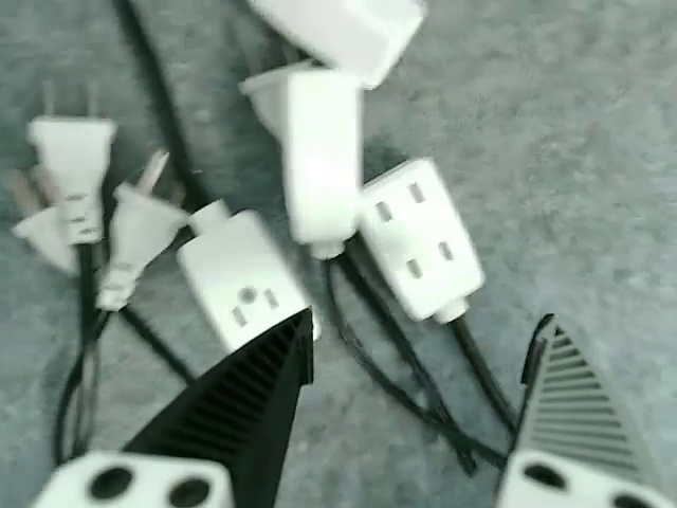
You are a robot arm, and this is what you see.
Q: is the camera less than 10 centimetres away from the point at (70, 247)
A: nope
